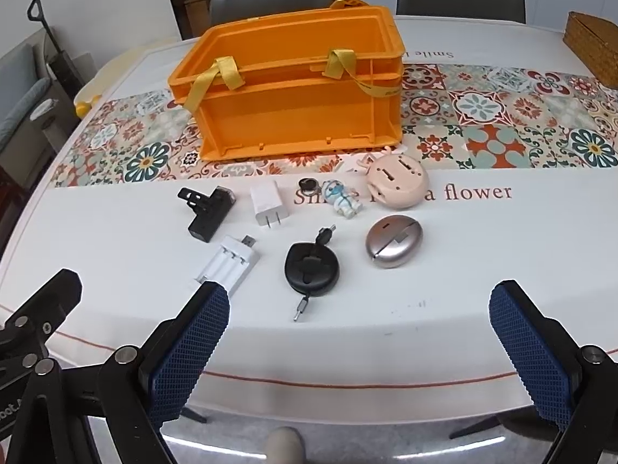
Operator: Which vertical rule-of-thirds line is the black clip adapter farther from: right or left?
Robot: right
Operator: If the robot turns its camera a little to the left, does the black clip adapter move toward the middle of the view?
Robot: yes
